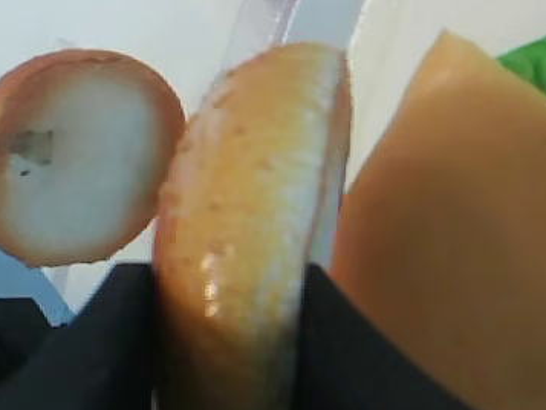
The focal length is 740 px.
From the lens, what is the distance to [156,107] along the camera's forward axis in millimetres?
306

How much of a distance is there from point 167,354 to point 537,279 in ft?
0.283

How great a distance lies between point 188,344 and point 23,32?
0.416m

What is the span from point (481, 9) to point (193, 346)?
0.167 metres

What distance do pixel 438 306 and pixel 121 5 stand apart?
0.276 meters

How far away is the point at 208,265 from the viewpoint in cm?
10.7

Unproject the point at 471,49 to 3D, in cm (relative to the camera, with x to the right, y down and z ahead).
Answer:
(4.7, -3.7, 17.9)

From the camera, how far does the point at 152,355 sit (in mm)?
115

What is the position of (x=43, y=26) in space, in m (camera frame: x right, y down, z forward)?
(-0.144, -0.112, 0.456)

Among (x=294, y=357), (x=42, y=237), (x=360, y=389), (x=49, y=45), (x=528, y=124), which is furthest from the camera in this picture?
(x=49, y=45)

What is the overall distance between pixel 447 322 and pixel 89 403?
0.116 meters

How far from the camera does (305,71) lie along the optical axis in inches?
4.88

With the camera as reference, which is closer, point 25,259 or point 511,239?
point 511,239

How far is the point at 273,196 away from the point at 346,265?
0.304 ft

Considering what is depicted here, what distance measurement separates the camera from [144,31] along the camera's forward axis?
375mm

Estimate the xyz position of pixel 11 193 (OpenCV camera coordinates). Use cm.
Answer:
(-10.0, -0.4, 28.0)

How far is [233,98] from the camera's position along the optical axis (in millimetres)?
121

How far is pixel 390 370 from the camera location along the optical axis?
8.6cm

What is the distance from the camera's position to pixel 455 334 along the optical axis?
0.176 meters

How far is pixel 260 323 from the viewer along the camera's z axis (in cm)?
10.6

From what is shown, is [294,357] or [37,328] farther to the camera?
[37,328]

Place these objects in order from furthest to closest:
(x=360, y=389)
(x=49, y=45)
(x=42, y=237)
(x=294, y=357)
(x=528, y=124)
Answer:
(x=49, y=45)
(x=42, y=237)
(x=528, y=124)
(x=294, y=357)
(x=360, y=389)

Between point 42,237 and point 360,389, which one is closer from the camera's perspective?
point 360,389
